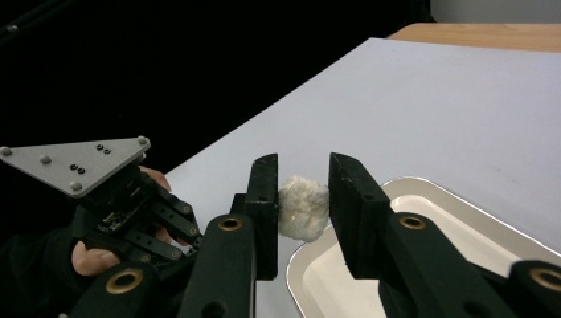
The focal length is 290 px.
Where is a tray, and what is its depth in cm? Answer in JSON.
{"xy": [330, 294], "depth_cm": 23.0}
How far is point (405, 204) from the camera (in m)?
0.26
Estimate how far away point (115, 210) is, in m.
0.25
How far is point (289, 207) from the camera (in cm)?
9.2
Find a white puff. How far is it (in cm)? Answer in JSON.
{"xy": [302, 194], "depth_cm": 9.2}
